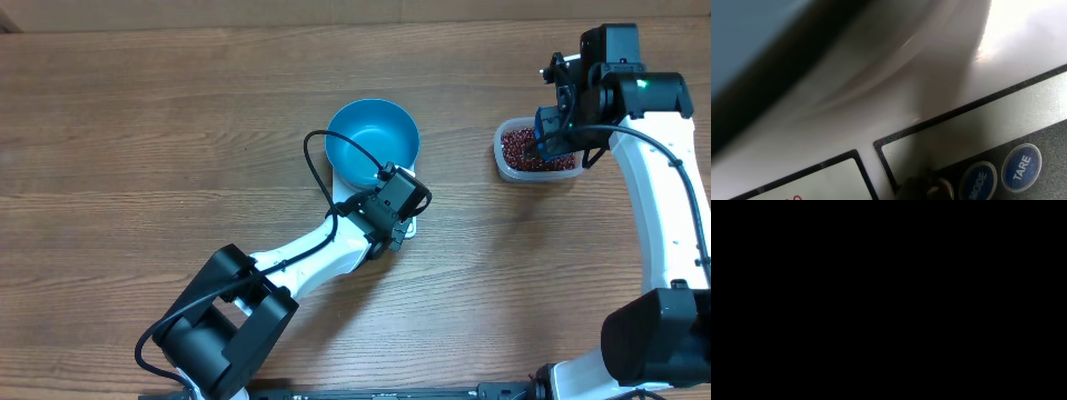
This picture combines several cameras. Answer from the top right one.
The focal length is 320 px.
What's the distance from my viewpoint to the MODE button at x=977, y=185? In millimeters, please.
95 mm, roughly.

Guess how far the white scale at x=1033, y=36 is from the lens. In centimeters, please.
Somewhere near 9 cm.

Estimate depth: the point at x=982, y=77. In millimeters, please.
Maybe 92 mm.

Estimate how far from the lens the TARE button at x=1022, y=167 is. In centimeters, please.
Its depth is about 9 cm.

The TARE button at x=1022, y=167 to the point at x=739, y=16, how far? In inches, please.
My estimate is 4 in.

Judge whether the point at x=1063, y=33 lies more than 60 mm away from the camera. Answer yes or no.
Yes

